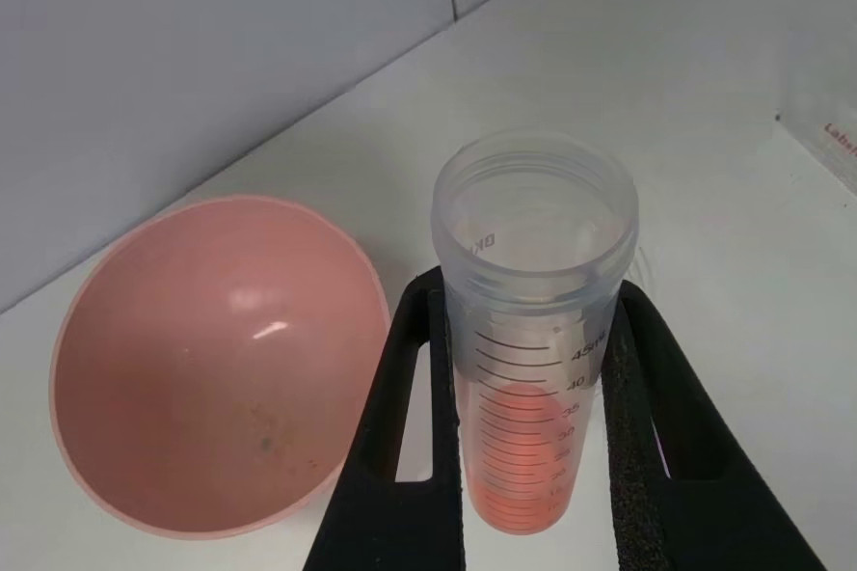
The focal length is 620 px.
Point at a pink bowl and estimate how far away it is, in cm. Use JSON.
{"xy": [224, 329], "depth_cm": 33.0}
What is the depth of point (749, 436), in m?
0.311
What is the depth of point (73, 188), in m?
0.326
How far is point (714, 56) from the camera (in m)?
0.379
